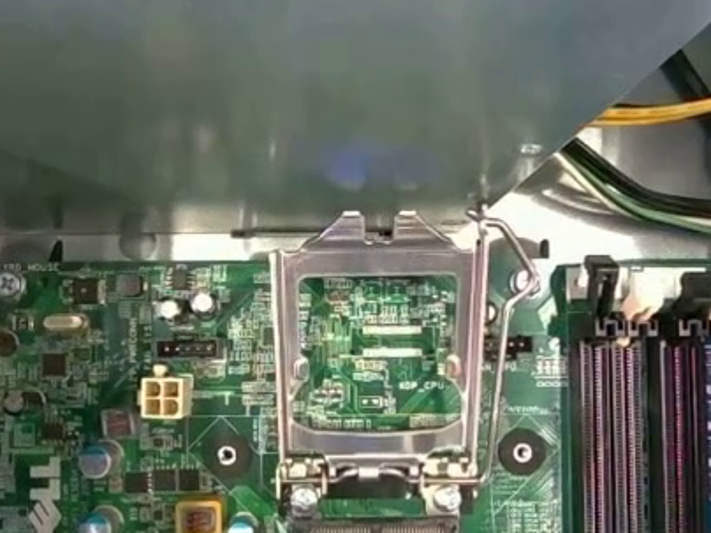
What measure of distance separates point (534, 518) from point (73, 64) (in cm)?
15.0

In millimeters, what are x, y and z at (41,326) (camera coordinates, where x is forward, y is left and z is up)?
(174, 81, -15)

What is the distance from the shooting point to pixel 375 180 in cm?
13.5

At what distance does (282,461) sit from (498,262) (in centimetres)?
7.5

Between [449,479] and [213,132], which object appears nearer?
[213,132]

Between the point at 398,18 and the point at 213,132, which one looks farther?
the point at 213,132

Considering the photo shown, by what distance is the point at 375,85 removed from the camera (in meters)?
0.09

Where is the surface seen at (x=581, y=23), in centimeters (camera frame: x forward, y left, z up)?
(7.4, -2.3, 2.4)

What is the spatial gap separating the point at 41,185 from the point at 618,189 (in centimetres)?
13.5

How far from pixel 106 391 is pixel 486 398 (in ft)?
0.32

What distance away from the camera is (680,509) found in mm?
171

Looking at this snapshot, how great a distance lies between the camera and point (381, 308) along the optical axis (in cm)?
17.9

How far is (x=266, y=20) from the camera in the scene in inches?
2.79

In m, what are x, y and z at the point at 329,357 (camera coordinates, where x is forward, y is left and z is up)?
(0.177, 0.007, -0.024)

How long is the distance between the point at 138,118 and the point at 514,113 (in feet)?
0.17

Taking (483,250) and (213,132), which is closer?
(213,132)

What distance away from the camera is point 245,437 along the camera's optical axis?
0.17 metres

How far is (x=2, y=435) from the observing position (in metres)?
0.17

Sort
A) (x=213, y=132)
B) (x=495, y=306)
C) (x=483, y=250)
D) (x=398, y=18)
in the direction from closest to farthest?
(x=398, y=18), (x=213, y=132), (x=483, y=250), (x=495, y=306)

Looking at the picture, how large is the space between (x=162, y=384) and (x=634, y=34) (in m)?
0.12

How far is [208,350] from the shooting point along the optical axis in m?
0.17

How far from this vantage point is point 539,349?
18.0cm

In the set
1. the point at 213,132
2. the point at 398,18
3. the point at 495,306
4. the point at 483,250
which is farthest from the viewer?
the point at 495,306
